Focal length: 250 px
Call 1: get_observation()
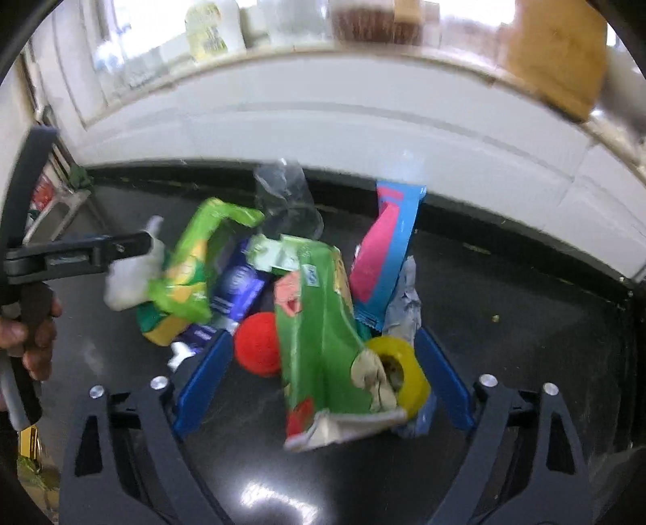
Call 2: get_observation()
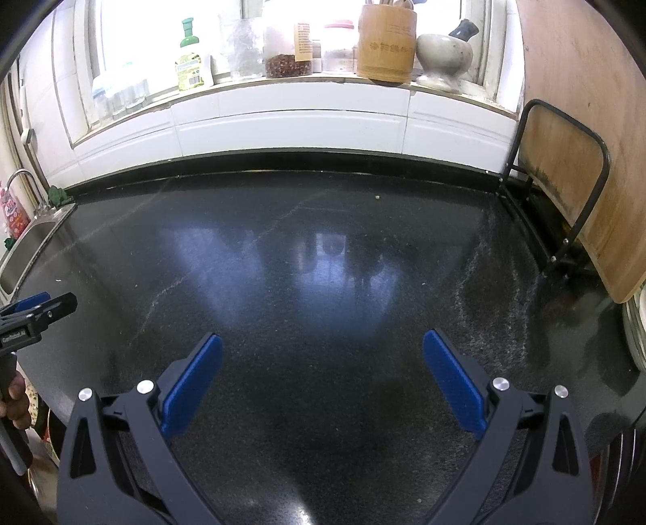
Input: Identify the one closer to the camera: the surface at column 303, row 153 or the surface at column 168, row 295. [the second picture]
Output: the surface at column 168, row 295
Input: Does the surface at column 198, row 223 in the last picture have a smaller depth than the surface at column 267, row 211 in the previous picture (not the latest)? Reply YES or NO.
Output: NO
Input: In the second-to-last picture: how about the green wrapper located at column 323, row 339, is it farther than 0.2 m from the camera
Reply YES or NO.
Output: NO
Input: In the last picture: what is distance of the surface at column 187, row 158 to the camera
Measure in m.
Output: approximately 0.419 m
